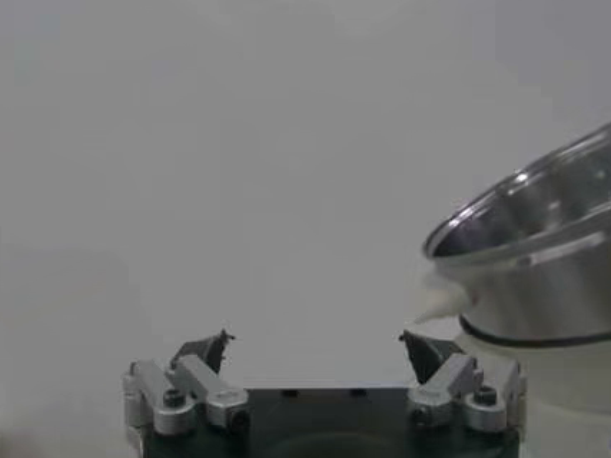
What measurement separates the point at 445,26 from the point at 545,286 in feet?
1.297

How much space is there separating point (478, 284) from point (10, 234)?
575 mm

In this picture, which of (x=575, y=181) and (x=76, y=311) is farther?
(x=76, y=311)

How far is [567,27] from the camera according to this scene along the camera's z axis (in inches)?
22.33

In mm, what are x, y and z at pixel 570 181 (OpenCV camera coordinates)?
(265, -48, 477)

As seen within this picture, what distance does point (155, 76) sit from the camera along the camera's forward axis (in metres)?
0.574

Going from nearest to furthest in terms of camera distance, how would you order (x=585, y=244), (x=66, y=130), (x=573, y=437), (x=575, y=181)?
(x=585, y=244) < (x=573, y=437) < (x=575, y=181) < (x=66, y=130)

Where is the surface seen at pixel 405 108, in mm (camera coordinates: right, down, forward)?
(123, -148, 584)

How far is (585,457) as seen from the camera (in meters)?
0.322

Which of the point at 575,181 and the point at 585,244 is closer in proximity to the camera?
the point at 585,244

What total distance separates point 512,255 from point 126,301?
1.612 feet

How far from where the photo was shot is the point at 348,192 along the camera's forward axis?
23.63 inches

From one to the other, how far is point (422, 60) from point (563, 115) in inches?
7.29

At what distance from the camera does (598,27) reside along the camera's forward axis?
567 mm

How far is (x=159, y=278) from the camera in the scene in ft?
2.001

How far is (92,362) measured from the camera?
0.621 metres

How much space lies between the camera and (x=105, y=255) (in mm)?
605

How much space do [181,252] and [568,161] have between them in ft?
1.496

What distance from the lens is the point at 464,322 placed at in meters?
0.376

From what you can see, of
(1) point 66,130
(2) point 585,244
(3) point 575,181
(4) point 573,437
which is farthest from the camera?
(1) point 66,130

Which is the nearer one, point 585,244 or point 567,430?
point 585,244

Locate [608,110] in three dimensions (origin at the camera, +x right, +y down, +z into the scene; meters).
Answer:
(0.369, -0.143, 0.580)

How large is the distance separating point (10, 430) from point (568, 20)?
0.895m
